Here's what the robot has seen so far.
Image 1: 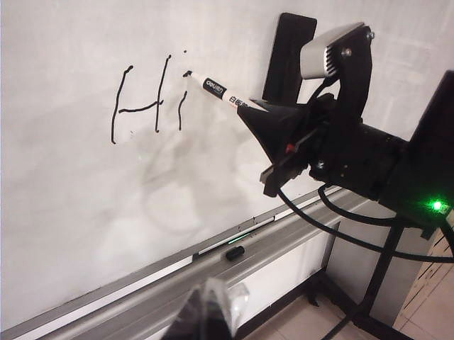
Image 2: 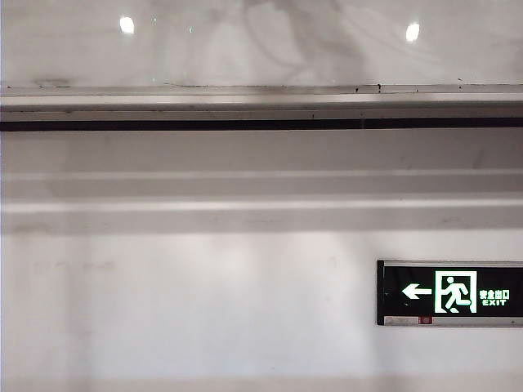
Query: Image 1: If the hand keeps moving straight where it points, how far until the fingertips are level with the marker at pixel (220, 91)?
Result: 27.2 centimetres.
